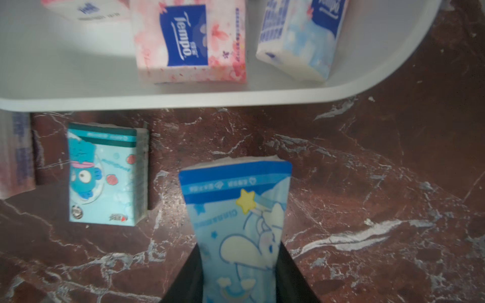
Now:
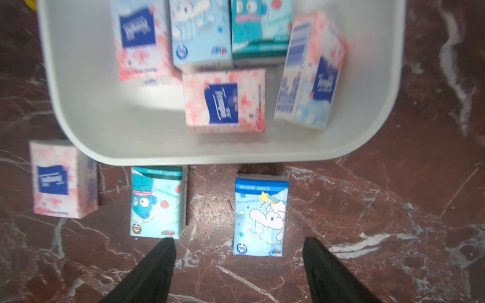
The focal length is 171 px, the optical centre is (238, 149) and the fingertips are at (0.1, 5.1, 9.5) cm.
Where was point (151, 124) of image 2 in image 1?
[97, 75]
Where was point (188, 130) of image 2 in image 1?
[140, 76]
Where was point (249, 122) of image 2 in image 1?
[223, 64]
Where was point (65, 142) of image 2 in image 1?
out of view
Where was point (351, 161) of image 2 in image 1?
[357, 128]
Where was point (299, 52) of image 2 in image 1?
out of view
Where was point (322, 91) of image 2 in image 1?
[325, 14]
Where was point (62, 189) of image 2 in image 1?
out of view
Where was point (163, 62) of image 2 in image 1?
out of view
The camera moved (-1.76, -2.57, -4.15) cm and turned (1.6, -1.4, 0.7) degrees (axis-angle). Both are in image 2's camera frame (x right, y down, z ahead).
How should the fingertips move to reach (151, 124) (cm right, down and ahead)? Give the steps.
Match in image 1: (97, 75)
Lens distortion: small
Corrected for the turn = (97, 75) rotated by (-1.6, 1.4, -0.7) degrees = (105, 84)
Parallax in x = 105 − 151 = -46 px
Pixels from centre = 105 − 238 = -133 px
Depth = (focal length × move right − pixels from centre × move ahead) ÷ parallax = (171 × (-1.76) − (-133) × (-4.15)) ÷ (-46) = (-300.96 − 551.95) ÷ (-46) = -852.91 ÷ (-46) = 18.5 cm
Right of the camera ≈ -9.4 cm
Down from the camera ≈ -2.5 cm
From the fingertips = (right, down, depth) − fingertips = (-9.4, -2.5, 18.5) − (0.1, 5.1, 9.5) = (-9.5, -7.6, 9.0) cm
If I closed now, would that point be between the fingertips? no
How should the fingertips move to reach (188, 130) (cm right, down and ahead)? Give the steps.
Match in image 1: (140, 76)
Lens distortion: small
Corrected for the turn = (140, 76) rotated by (-1.6, 1.4, -0.7) degrees = (146, 84)
Parallax in y = 84 − 130 = -46 px
Pixels from centre = 84 − 149 = -65 px
Depth = (focal length × move down − pixels from centre × move ahead) ÷ parallax = (171 × (-2.57) − (-65) × (-4.15)) ÷ (-46) = (-439.47 − 269.75) ÷ (-46) = -709.22 ÷ (-46) = 15.4 cm
Right of the camera = (x − centre x) × depth ÷ focal length = (188 − 238) × 15.4 ÷ 171 = -4.5 cm
Down from the camera = (y − centre y) × depth ÷ focal length = (130 − 149) × 15.4 ÷ 171 = -1.7 cm
From the fingertips = (right, down, depth) − fingertips = (-4.5, -1.7, 15.4) − (0.1, 5.1, 9.5) = (-4.6, -6.8, 5.9) cm
If I closed now, would that point be between the fingertips? no
